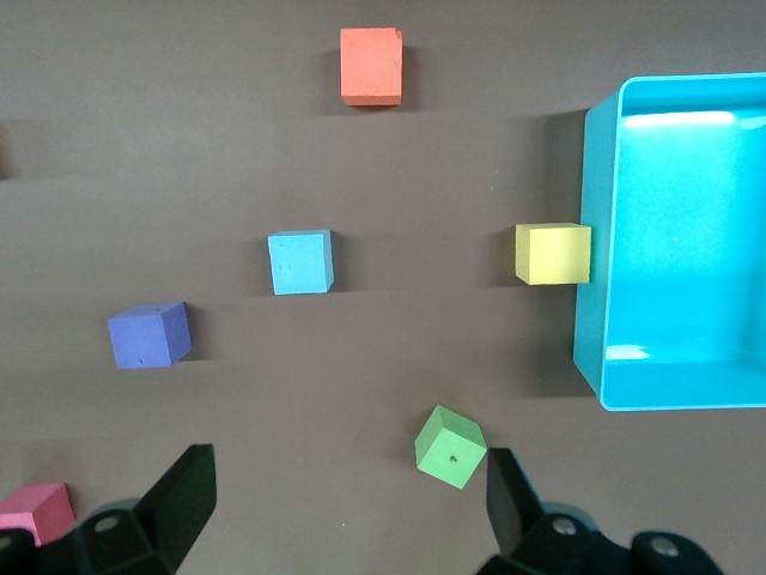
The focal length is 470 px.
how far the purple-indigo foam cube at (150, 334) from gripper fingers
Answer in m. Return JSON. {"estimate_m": 0.418}
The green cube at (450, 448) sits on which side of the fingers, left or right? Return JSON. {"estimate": "right"}
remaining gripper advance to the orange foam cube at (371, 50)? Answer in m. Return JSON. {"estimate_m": 0.309}
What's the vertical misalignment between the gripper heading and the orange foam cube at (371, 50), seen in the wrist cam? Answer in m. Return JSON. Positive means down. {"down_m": -0.254}
